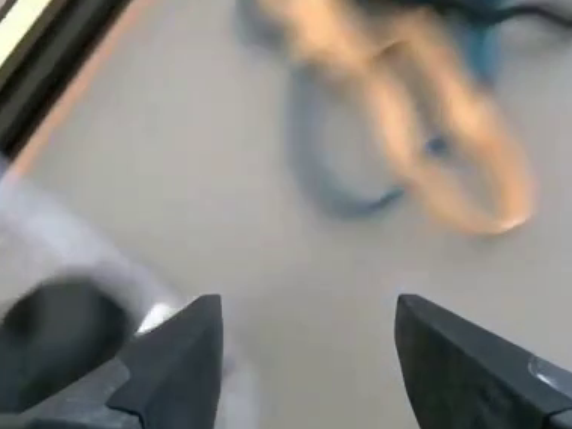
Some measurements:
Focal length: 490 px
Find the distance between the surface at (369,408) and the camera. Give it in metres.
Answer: Approximately 0.218 metres
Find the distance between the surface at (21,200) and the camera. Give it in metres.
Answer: Approximately 0.217 metres
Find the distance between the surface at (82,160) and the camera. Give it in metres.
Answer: Approximately 0.222 metres
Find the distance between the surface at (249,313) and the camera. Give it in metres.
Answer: Approximately 0.219 metres
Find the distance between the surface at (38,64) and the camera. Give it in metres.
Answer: Approximately 0.216 metres
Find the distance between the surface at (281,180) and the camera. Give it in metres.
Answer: Approximately 0.230 metres
